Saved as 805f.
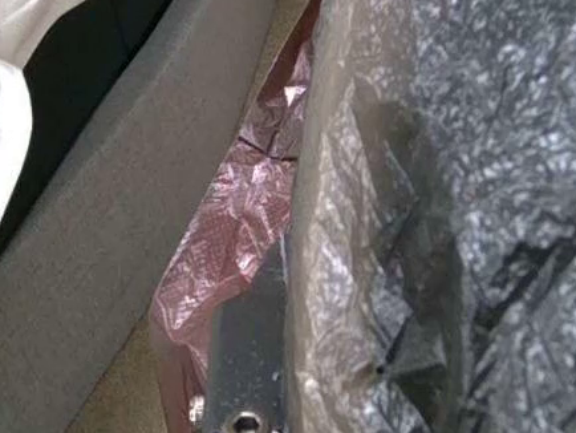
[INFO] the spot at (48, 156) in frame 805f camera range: 24.0 in.
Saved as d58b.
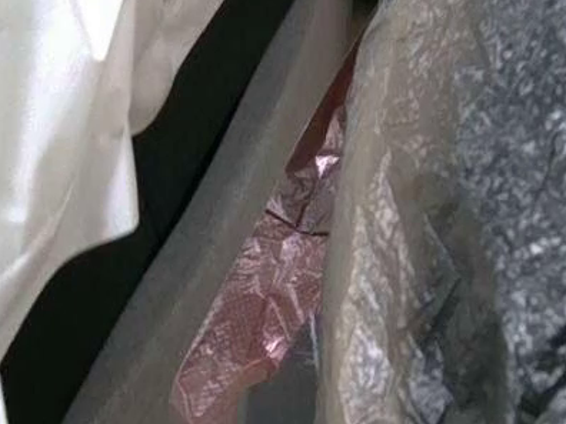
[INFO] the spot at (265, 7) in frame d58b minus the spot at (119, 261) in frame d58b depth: 8.6 in.
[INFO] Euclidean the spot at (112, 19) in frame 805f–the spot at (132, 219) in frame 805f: 6.4 in.
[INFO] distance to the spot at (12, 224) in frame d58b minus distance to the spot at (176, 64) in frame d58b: -9.0 in.
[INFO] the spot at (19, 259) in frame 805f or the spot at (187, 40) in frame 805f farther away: The spot at (187, 40) in frame 805f.
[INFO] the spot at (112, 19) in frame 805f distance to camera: 26.8 in.
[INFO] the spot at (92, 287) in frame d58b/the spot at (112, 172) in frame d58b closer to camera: The spot at (112, 172) in frame d58b.
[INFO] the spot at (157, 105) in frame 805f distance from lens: 28.6 in.
